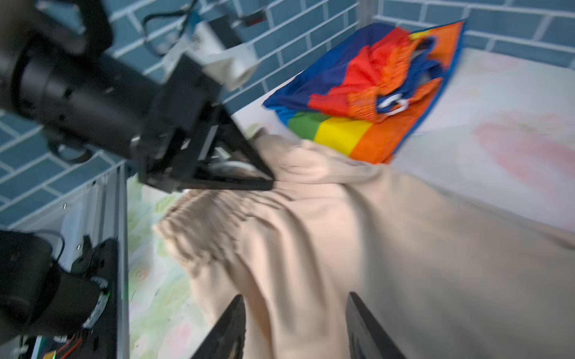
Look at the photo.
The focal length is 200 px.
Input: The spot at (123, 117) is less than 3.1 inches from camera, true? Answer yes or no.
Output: No
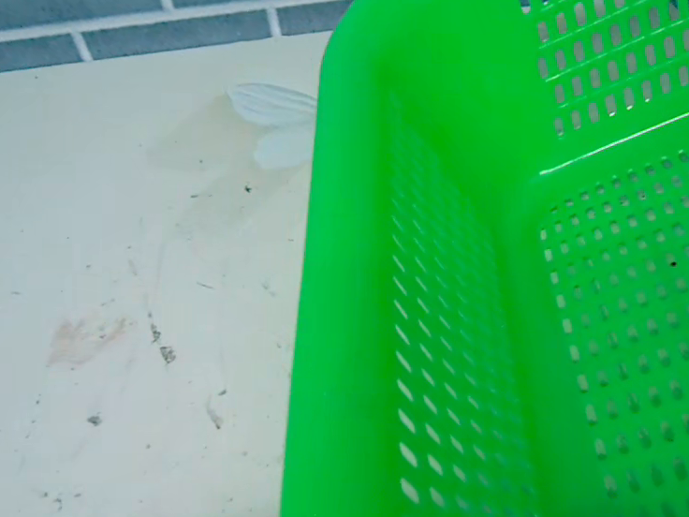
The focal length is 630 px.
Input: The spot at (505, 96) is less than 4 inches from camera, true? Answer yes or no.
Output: No
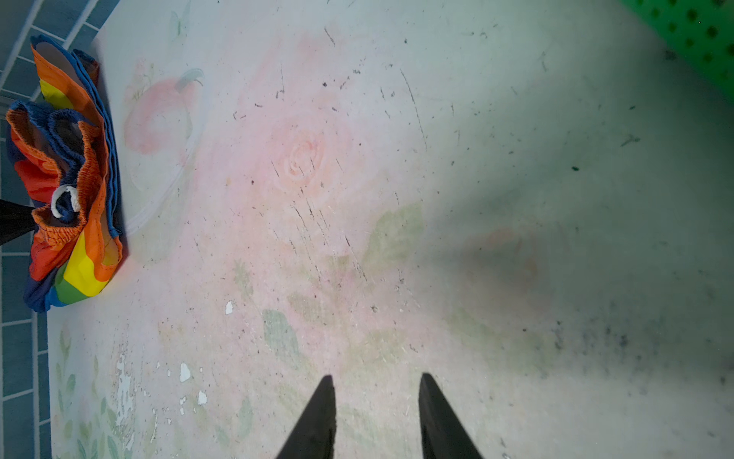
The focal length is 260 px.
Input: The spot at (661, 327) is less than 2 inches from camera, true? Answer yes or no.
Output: No
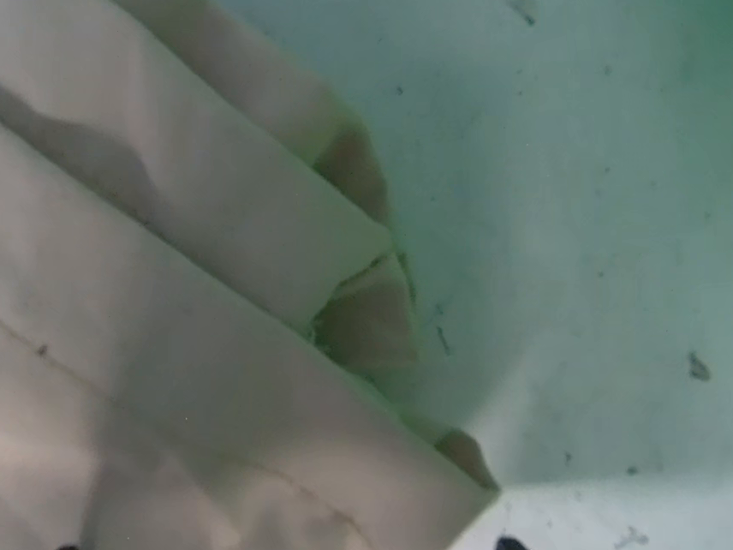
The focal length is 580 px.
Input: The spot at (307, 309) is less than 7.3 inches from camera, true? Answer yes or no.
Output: Yes
